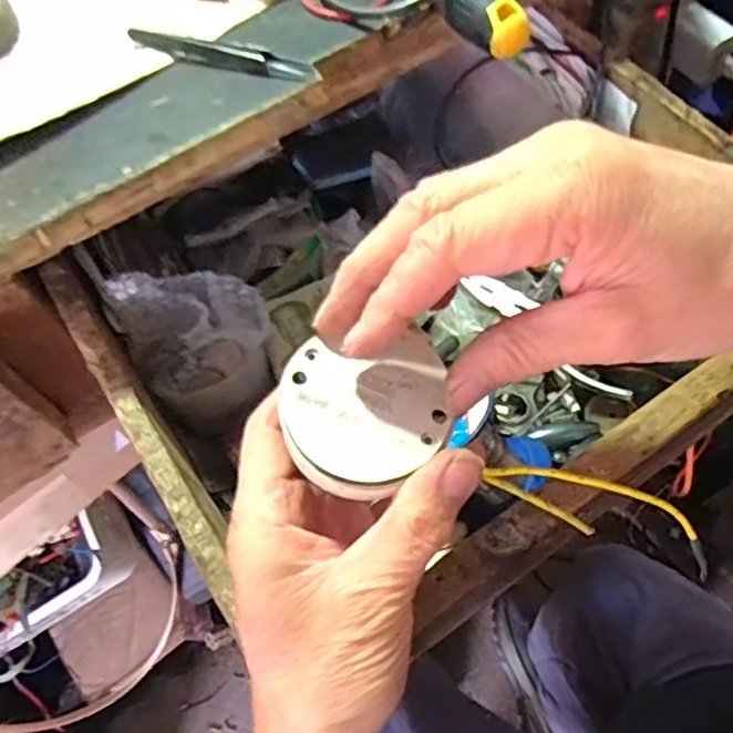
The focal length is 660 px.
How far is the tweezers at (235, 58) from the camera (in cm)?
34.8
